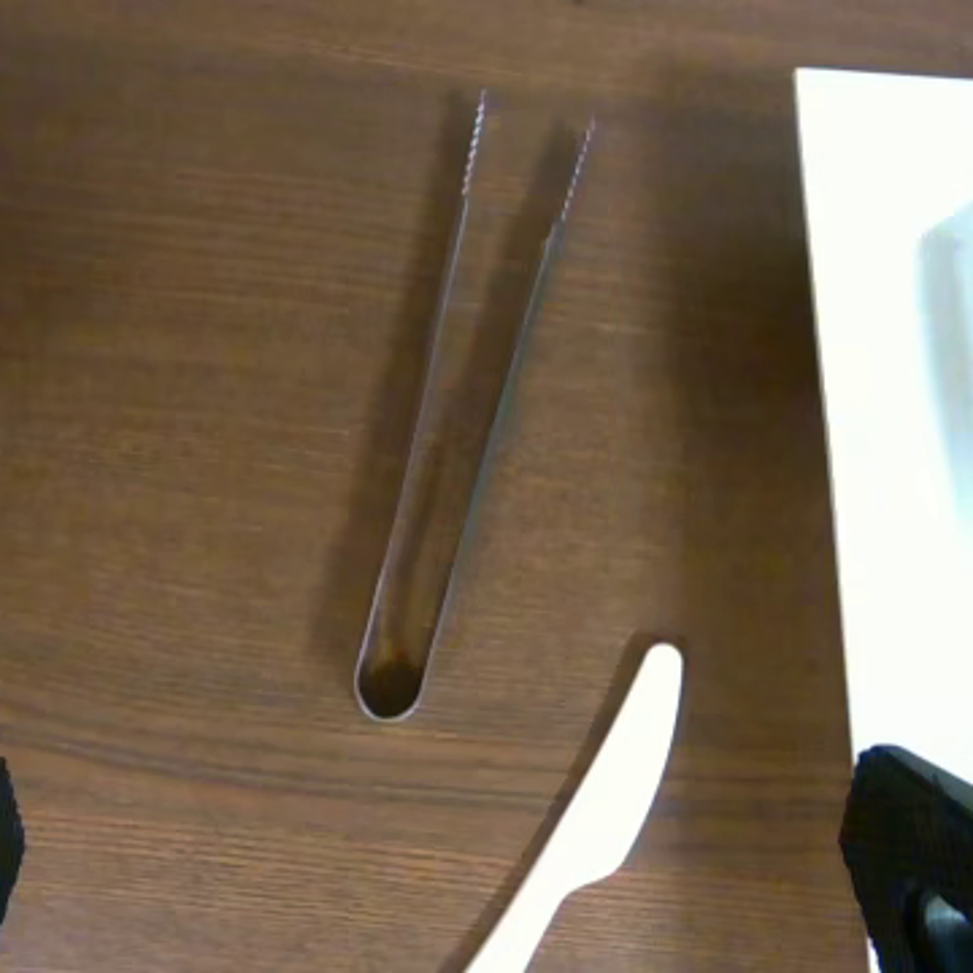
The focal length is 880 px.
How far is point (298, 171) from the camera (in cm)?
32.9
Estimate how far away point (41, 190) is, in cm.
32.3
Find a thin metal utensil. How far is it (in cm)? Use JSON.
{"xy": [390, 677], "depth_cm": 28.3}
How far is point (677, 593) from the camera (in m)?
0.293
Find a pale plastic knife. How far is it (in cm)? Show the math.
Location: (601, 822)
Endpoints: (568, 807), (631, 843)
Size in pixels = sqrt((631 - 568)^2 + (843 - 807)^2) = 73 px
True size ≈ 2.2 cm
Distance from the camera = focal length * true size / size in pixels = 880 * 2.2 / 73 = 26.5 cm
